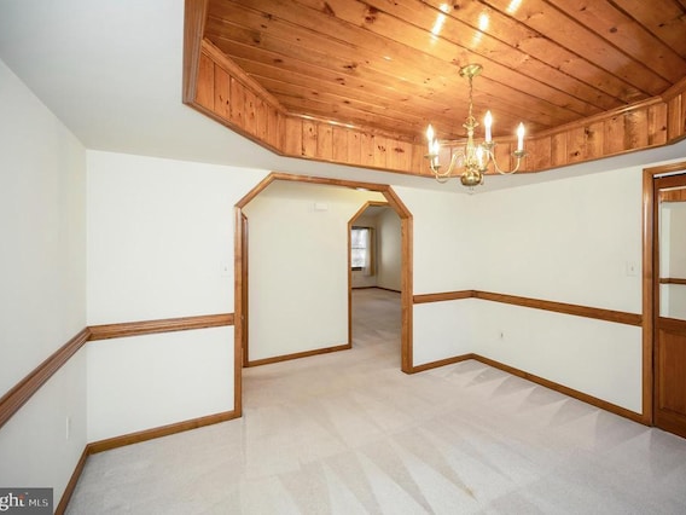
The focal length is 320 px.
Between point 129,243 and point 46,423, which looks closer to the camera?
point 46,423

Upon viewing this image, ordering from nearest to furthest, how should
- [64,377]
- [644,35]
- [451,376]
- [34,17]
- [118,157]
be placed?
1. [34,17]
2. [644,35]
3. [64,377]
4. [118,157]
5. [451,376]

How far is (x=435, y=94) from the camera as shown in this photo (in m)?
2.09

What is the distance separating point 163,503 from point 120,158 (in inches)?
90.9

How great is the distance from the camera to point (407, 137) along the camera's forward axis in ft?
9.58

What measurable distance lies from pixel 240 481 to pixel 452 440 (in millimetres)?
1506

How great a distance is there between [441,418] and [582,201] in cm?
246

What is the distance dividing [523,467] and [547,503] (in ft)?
0.99

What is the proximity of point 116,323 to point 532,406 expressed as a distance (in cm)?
357

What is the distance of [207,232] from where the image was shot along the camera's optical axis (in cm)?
280

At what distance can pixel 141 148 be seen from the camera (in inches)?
93.4

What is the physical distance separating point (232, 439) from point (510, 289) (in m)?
3.30

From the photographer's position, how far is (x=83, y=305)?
2.36 meters

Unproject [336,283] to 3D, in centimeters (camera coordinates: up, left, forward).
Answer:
(-37, 9, 471)

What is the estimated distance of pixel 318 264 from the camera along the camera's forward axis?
4585 millimetres

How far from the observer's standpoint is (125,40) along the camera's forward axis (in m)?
1.10

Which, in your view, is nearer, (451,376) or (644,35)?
(644,35)

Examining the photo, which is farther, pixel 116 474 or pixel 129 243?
pixel 129 243

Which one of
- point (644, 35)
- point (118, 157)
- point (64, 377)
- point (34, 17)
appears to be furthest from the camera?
point (118, 157)

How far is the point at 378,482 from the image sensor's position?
1.98m

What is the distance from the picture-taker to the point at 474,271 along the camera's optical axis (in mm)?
4241

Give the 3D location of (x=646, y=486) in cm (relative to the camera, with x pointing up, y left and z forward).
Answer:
(-139, -185, 189)

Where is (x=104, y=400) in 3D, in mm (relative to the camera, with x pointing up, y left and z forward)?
(-1047, 1741, 2447)
